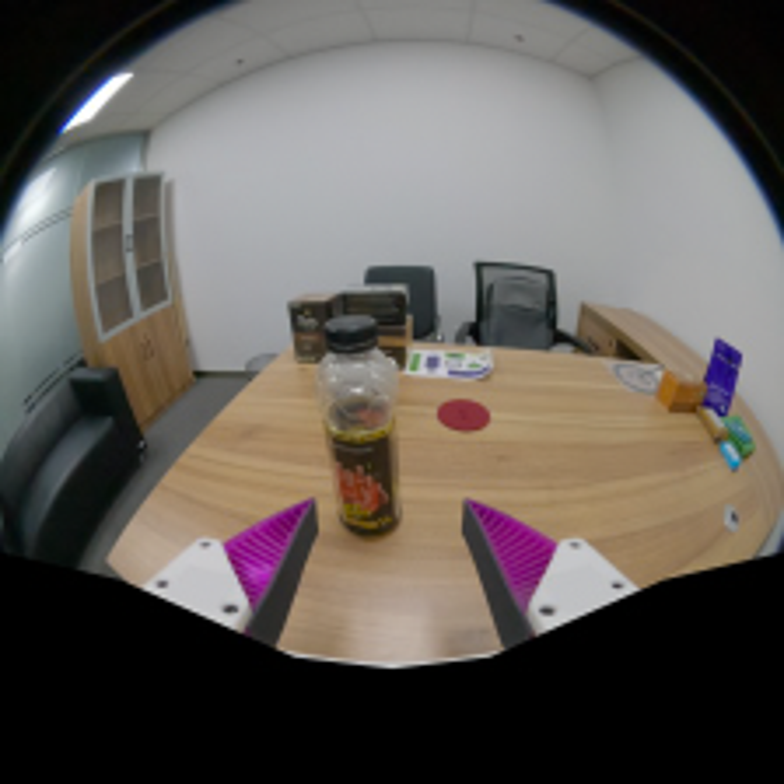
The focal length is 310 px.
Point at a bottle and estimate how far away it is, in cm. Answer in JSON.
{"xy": [358, 386], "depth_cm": 22.6}
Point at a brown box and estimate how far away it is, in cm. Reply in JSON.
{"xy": [309, 313], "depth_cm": 63.8}
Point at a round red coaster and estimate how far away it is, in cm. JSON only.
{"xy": [460, 414], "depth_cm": 50.7}
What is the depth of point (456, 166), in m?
1.38
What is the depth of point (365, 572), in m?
0.27
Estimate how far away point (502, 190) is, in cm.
141.6
